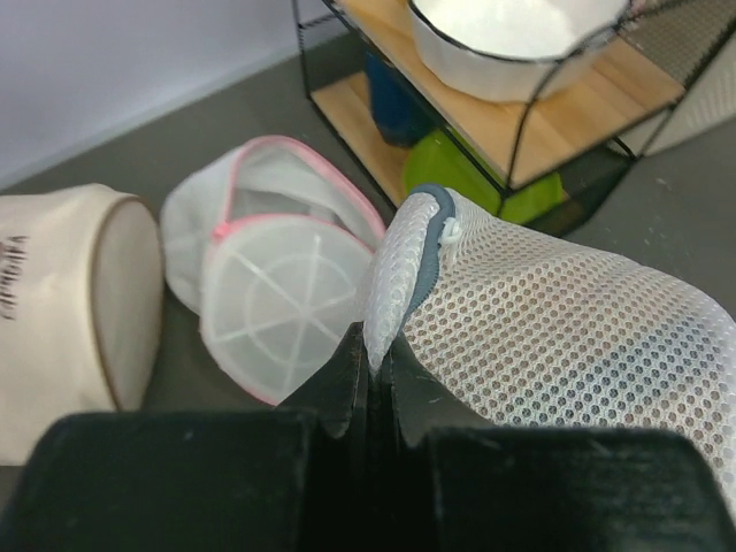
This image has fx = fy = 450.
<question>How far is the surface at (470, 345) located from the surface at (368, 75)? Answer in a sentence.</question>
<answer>A string stretched from the surface at (470, 345) to the surface at (368, 75) would measure 34.6 cm.</answer>
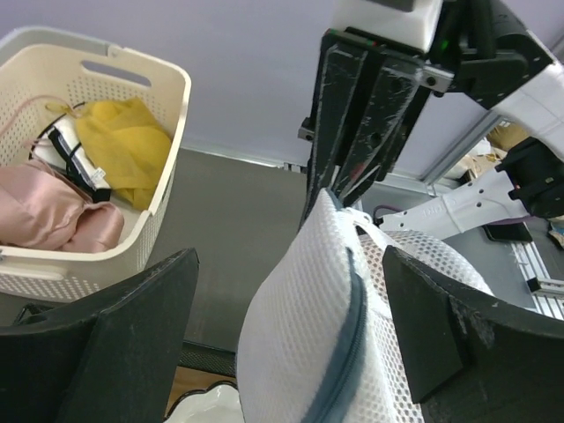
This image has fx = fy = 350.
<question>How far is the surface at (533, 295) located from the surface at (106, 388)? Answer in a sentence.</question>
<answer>A string stretched from the surface at (533, 295) to the surface at (106, 388) would measure 95.0 cm.</answer>
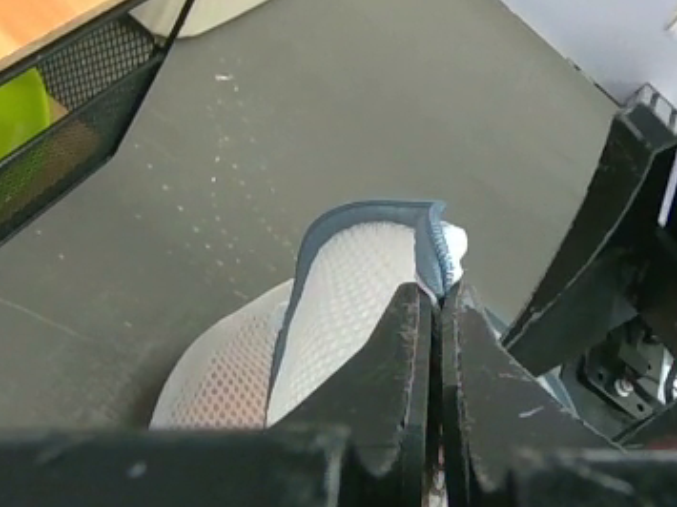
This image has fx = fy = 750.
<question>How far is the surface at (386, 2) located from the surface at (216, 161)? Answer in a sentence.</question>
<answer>A string stretched from the surface at (386, 2) to the surface at (216, 161) would measure 24.9 cm.</answer>
